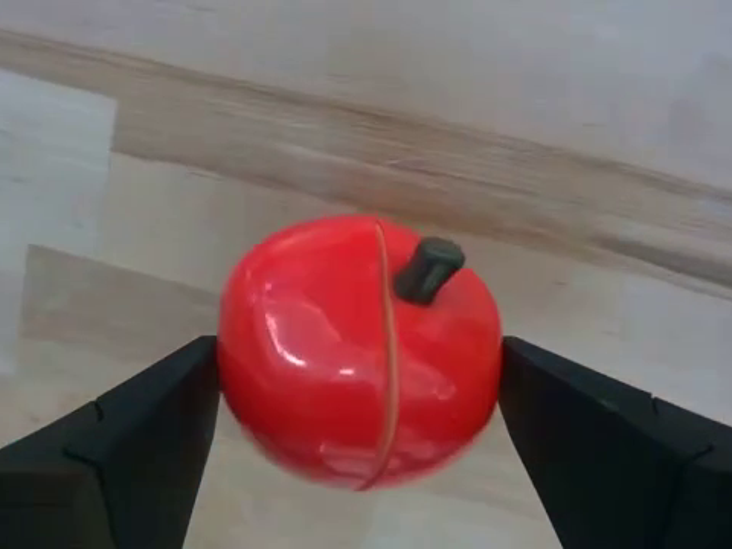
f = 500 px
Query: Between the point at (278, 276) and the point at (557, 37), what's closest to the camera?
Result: The point at (278, 276).
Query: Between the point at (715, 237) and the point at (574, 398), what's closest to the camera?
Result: The point at (574, 398).
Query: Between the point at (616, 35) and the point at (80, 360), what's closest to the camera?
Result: The point at (616, 35).
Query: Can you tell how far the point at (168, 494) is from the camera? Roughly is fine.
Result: Around 0.07 metres.
